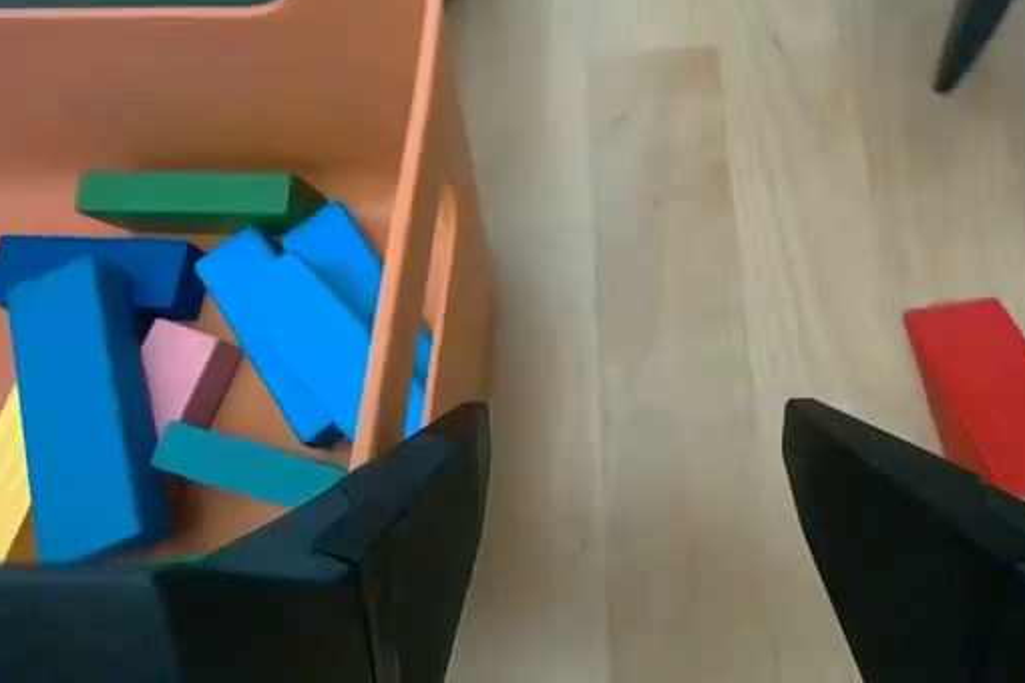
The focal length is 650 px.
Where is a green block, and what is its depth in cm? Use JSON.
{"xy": [177, 201], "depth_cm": 21.2}
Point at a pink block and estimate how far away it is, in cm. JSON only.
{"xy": [191, 360], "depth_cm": 19.8}
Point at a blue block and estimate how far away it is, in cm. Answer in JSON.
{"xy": [79, 368], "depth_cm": 18.7}
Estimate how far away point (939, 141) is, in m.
0.217
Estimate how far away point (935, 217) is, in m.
0.210
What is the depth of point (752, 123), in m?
0.226
